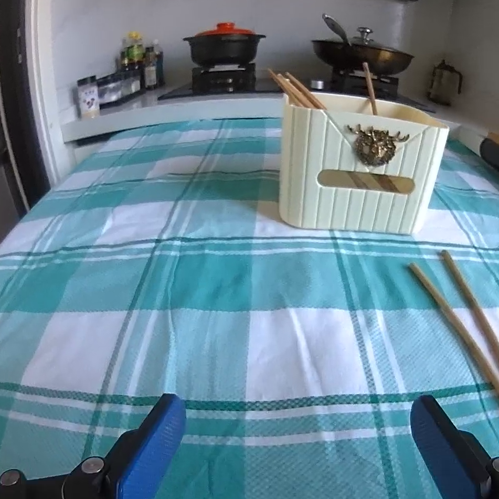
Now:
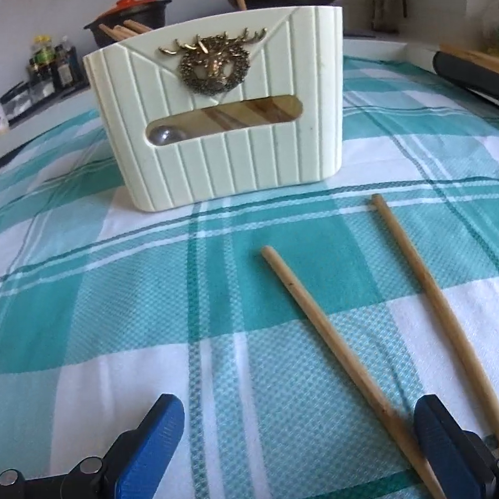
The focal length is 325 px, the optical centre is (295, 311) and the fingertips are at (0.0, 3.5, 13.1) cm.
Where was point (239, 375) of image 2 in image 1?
[381, 331]
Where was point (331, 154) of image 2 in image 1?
[419, 219]
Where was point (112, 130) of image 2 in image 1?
[292, 167]
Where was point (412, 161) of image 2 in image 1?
[464, 232]
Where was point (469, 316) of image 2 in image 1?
[494, 323]
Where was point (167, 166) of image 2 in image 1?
[323, 201]
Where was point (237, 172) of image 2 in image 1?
[364, 217]
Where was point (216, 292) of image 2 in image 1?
[361, 286]
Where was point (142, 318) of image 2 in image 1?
[317, 291]
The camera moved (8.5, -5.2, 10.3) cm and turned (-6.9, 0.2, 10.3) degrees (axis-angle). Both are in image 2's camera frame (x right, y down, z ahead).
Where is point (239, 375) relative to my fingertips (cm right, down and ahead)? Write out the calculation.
In image 1: (381, 331)
Lens distortion: small
Corrected for the turn = (381, 331) rotated by (6.9, -0.2, -10.3) degrees = (379, 276)
Parallax in x = 379 − 239 = 140 px
Pixels from centre = 379 − 295 = 84 px
Depth = (focal length × move right − pixels from centre × move ahead) ÷ parallax = (325 × 8.5 − 84 × 10.3) ÷ 140 = (2762.5 − 865.2) ÷ 140 = 1897.3 ÷ 140 = 13.6 cm
Right of the camera = (x − centre x) × depth ÷ focal length = (239 − 295) × 13.6 ÷ 325 = -2.3 cm
Down from the camera = (y − centre y) × depth ÷ focal length = (375 − 311) × 13.6 ÷ 325 = 2.7 cm
From the fingertips = (right, down, depth) − fingertips = (-2.3, 2.7, 13.6) − (0.0, 3.5, 13.1) = (-2.3, -0.8, 0.5) cm
Is that point where the fingertips would close? maybe
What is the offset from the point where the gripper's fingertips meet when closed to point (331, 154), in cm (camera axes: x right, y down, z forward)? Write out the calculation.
In image 1: (419, 219)
Lens distortion: too large to triangulate
Depth by eye ≈ 20.3 cm
Right of the camera ≈ 2.4 cm
Down from the camera ≈ -10.8 cm
From the fingertips = (right, down, depth) − fingertips = (2.4, -10.8, 20.3) − (0.0, 3.5, 13.1) = (2.4, -14.3, 7.2) cm
Is that point where the fingertips would close? no
